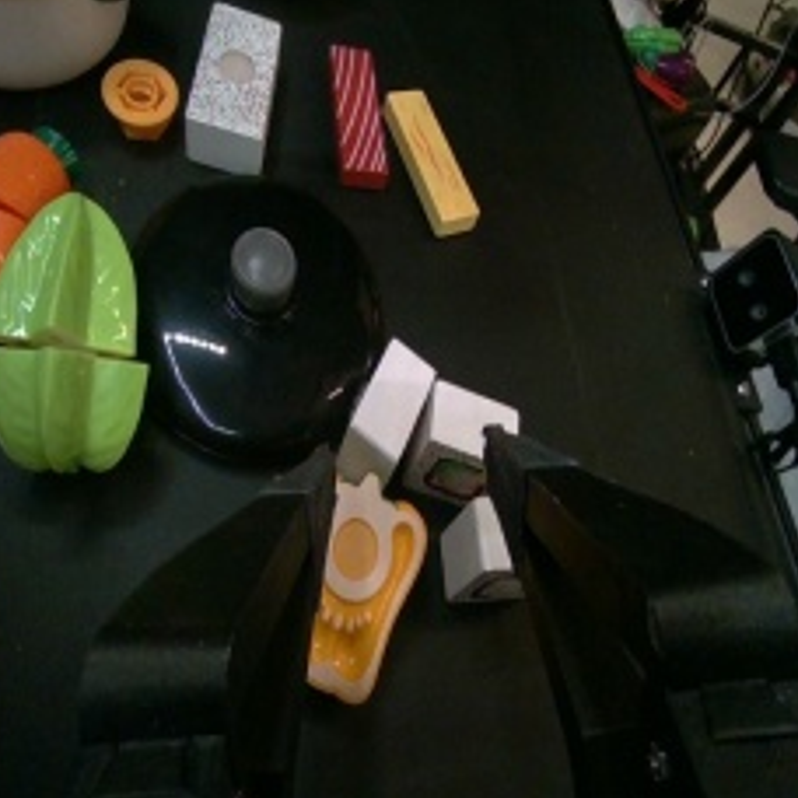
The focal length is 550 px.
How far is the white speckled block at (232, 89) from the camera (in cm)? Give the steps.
Physical size ≈ 3.8 cm
Edge pixels: (193, 83), (269, 95)
Size in the image = √((269 - 193)² + (95 - 83)²) = 77 px
Depth = focal length × physical size / size in the image = 550 × 3.8 / 77 = 27.1 cm
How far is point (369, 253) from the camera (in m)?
0.301
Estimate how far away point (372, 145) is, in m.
0.314
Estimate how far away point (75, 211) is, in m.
0.200
